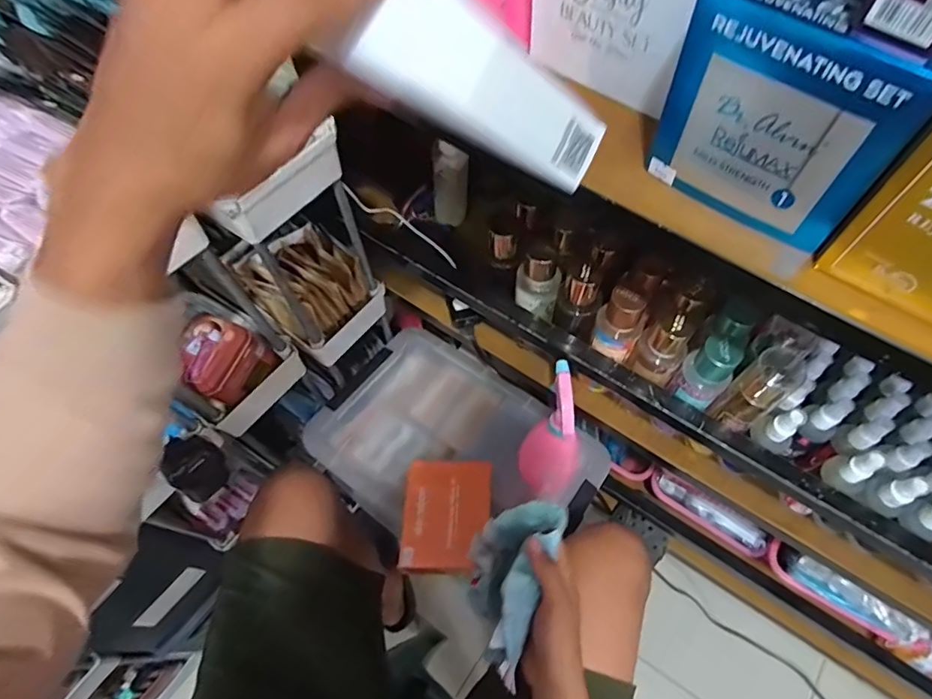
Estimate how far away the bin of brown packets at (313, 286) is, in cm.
66.4
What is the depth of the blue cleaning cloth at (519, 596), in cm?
43.5
